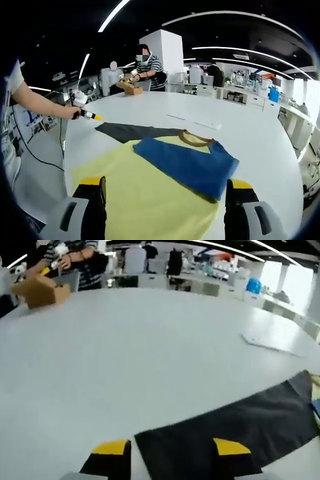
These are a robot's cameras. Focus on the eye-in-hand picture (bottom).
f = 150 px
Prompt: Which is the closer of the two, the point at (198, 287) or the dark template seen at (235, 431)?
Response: the dark template seen at (235, 431)

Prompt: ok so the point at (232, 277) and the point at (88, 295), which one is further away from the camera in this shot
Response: the point at (232, 277)

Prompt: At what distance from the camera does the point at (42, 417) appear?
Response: 16.3 cm

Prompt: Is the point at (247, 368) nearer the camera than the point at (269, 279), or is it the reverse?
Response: the point at (247, 368)

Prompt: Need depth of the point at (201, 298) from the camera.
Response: 78.7 cm

